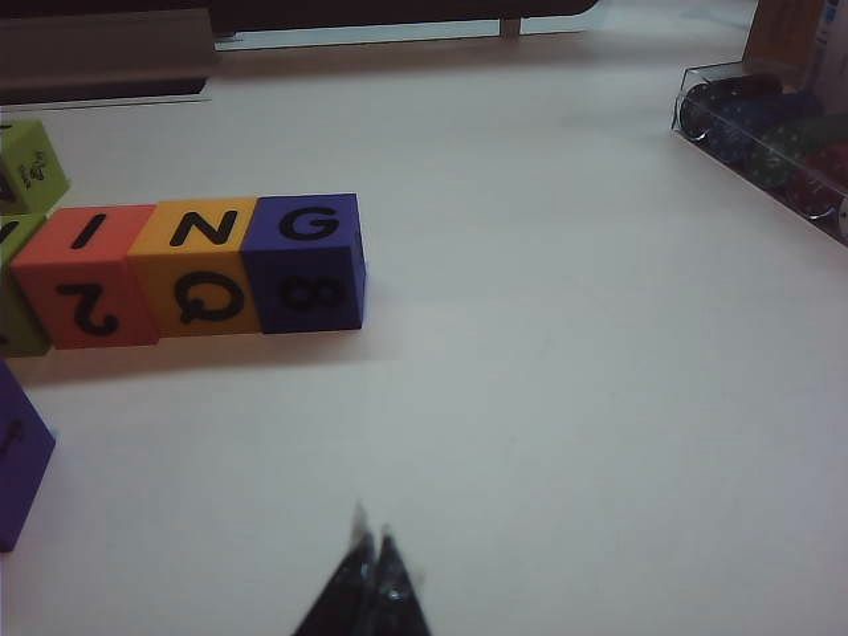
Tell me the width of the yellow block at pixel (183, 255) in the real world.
0.049 m
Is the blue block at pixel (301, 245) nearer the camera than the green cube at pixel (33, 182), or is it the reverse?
the blue block
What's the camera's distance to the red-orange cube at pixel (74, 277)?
0.276 m
